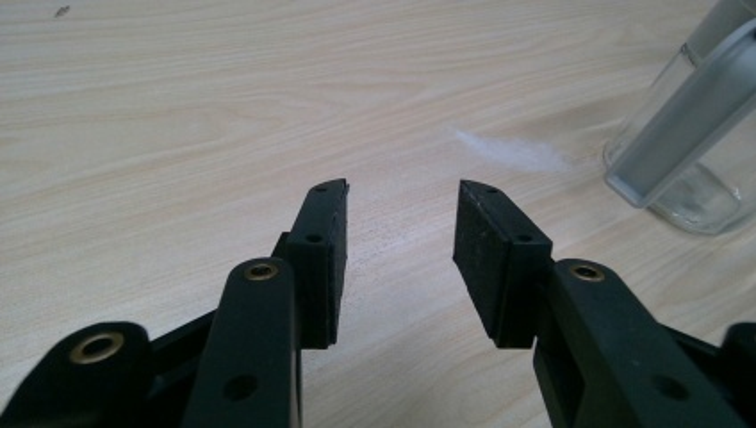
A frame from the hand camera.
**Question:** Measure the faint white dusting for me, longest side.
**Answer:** 5.7cm

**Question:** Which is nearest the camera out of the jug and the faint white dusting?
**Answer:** the jug

